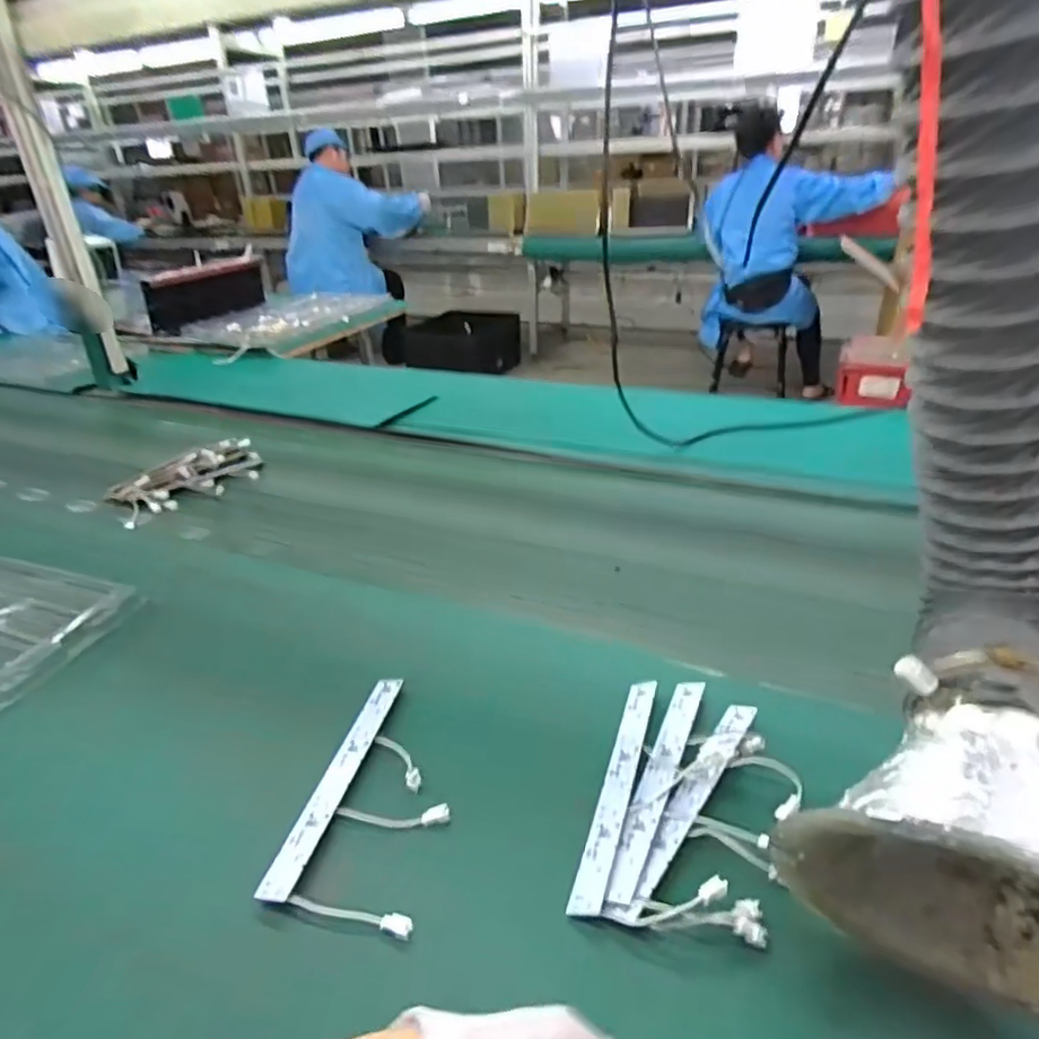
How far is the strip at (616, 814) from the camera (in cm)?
47.7
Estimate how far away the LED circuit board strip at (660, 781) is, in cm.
48.0
